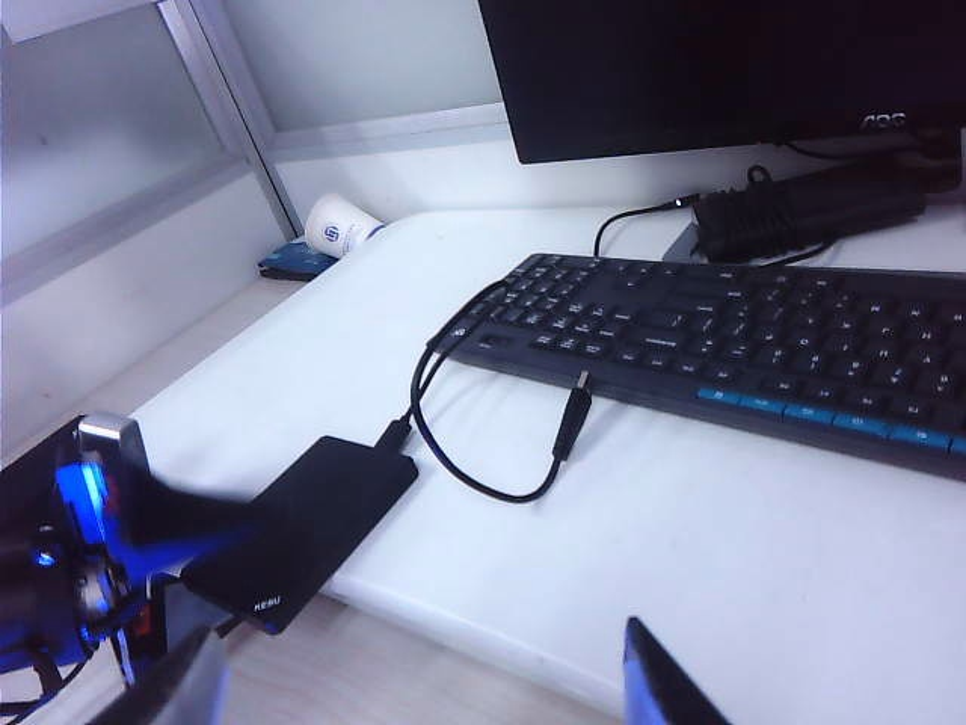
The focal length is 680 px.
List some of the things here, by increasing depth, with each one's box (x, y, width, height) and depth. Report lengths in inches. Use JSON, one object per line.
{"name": "black keyboard", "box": [451, 255, 515, 225], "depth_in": 13.4}
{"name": "black power adapter", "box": [693, 162, 232, 101], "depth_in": 19.3}
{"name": "black USB cable", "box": [376, 281, 216, 223], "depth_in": 19.5}
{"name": "black computer monitor", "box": [480, 0, 486, 163], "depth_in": 19.9}
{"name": "white paper cup", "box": [305, 193, 80, 65], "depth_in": 31.5}

